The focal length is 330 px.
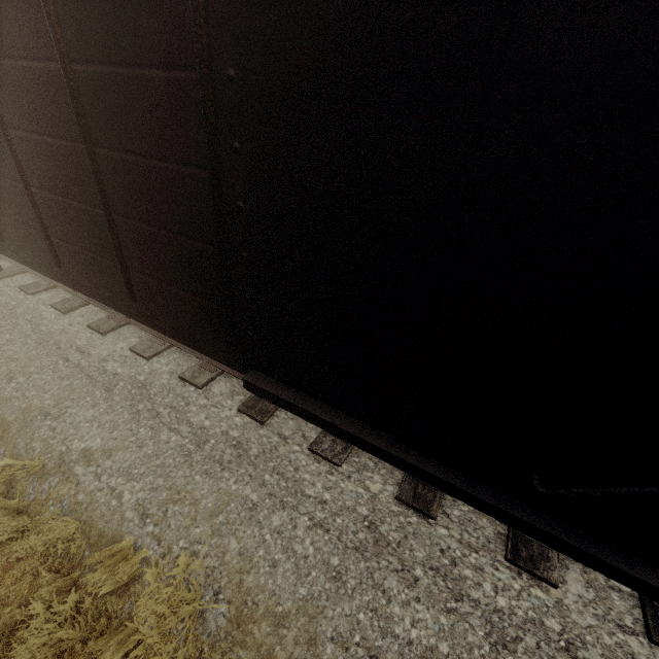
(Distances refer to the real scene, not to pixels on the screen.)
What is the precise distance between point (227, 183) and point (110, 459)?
10.7ft

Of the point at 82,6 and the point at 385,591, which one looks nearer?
the point at 82,6

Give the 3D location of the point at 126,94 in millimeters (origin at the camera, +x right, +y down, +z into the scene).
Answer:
(-1336, -1545, 2164)

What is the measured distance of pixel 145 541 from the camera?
301 centimetres

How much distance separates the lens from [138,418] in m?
4.05

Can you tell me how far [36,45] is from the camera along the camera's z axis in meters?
2.37

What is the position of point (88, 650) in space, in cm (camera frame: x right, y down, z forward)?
(-183, 244, 250)

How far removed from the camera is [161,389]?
4.30m

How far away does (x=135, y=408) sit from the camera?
418 centimetres

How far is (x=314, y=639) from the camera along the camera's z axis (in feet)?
8.27

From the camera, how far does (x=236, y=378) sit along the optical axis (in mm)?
4547

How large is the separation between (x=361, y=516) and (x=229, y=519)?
50.3 inches

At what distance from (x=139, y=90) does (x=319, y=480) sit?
3544mm

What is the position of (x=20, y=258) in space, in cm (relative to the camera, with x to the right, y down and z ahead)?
(-410, -93, 437)

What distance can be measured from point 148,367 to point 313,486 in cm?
287

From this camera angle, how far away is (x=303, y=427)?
3949mm

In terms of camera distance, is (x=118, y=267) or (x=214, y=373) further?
(x=214, y=373)

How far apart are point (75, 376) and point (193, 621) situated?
3.51 metres

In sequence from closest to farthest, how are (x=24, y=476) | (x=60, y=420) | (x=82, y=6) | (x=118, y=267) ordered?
(x=82, y=6)
(x=118, y=267)
(x=24, y=476)
(x=60, y=420)

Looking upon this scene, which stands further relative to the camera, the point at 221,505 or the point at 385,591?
the point at 221,505

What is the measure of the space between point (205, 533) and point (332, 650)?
140 centimetres

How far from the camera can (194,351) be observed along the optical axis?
4812 mm

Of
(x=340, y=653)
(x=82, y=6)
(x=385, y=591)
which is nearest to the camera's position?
(x=82, y=6)
